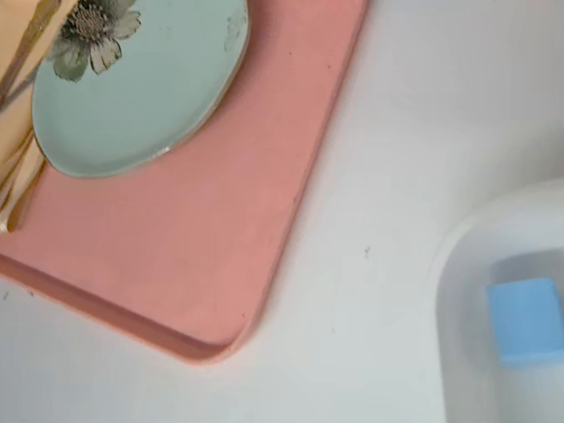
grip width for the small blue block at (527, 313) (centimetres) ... 2.9
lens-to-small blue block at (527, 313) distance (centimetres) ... 25.1
